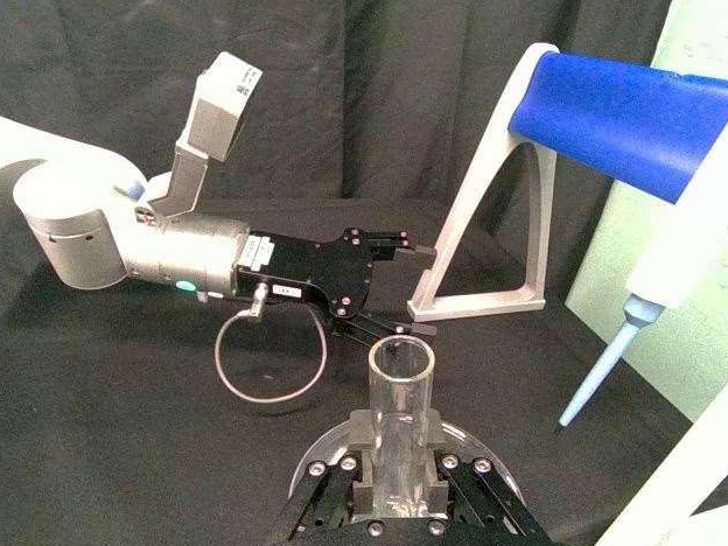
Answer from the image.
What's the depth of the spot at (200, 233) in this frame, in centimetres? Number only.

32.5

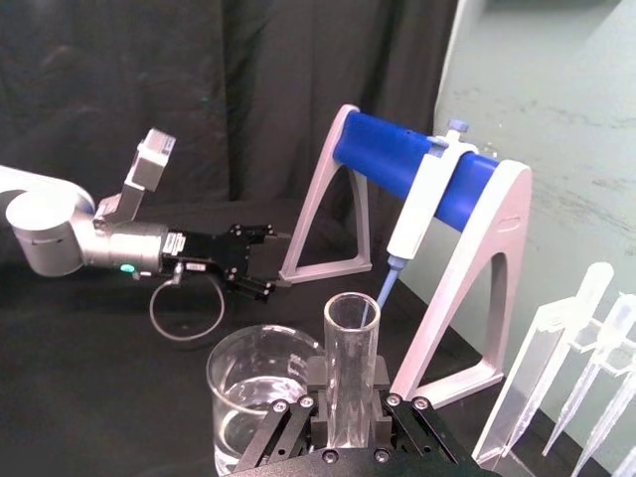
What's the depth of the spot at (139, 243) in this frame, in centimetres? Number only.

42.9

